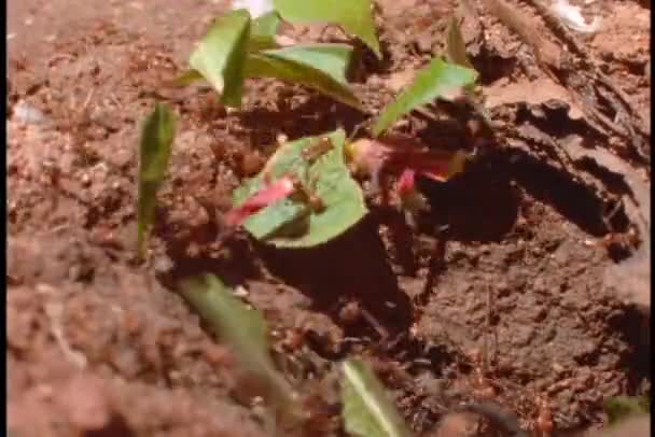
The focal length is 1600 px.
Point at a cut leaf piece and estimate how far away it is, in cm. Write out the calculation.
Location: (153, 166)
Edges: (139, 253), (163, 104)
Size in pixels = √((163 − 139)² + (253 − 104)²) = 151 px
Real size ≈ 1.7 cm
Distance = focal length × real size ÷ size in pixels = 1600 × 1.7 ÷ 151 = 18.0 cm
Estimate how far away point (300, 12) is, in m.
0.197
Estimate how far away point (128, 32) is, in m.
0.199
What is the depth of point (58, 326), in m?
0.163
